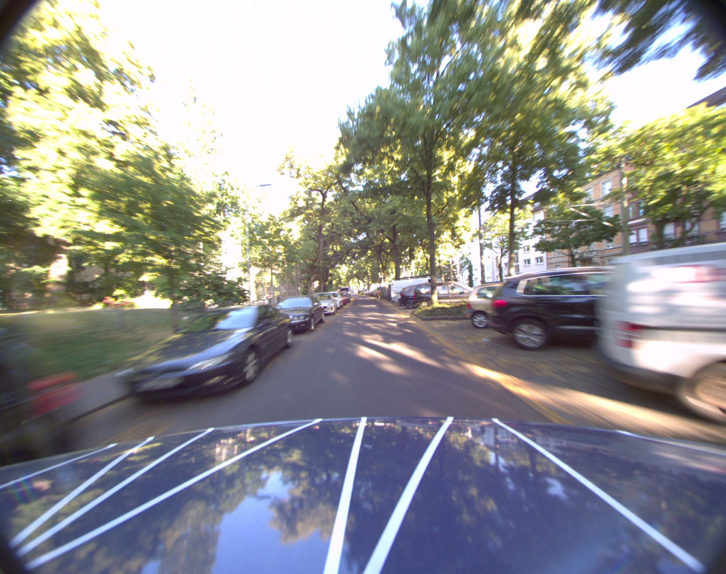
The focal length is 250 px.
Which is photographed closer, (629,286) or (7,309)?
(629,286)

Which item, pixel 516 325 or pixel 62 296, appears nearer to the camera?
pixel 516 325

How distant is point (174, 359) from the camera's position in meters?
3.92

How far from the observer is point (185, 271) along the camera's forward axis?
26.4 ft

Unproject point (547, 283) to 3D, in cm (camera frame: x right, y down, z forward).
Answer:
(385, -13, 536)

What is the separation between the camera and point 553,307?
16.8 ft

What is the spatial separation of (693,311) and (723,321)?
0.19 metres

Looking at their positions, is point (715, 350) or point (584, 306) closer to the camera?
point (715, 350)

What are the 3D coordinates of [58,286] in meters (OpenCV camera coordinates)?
(-19.64, -0.24, 16.37)

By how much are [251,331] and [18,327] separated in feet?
26.4

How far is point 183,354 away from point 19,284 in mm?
5830

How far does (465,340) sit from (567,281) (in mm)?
2990

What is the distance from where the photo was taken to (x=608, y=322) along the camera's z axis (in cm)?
326

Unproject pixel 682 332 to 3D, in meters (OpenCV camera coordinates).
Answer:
(3.17, 0.42, 2.54)

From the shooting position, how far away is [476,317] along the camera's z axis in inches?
322

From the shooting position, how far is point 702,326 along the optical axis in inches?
97.2

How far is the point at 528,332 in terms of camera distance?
5353 millimetres

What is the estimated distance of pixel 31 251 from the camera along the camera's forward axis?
1794 centimetres

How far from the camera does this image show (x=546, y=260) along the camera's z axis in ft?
152

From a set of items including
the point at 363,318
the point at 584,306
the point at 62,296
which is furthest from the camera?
the point at 62,296

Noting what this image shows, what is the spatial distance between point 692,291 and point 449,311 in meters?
8.72

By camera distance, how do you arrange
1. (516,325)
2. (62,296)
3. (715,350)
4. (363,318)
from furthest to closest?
1. (62,296)
2. (363,318)
3. (516,325)
4. (715,350)

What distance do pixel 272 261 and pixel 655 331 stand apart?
15.5 m
